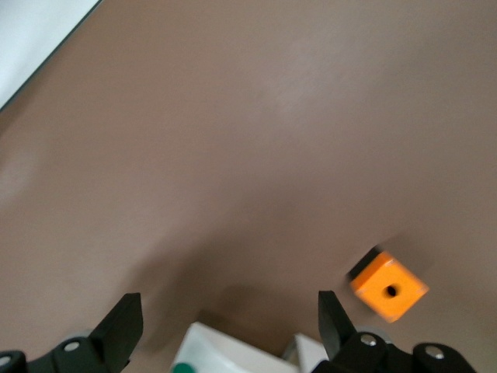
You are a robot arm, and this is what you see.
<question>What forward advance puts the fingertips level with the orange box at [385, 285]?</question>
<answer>28.3 centimeters.</answer>
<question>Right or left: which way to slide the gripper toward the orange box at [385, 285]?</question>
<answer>Right, I think.</answer>
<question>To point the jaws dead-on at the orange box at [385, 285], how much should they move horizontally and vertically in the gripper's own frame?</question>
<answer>It's 22.2 centimeters right and 12.5 centimeters down.</answer>
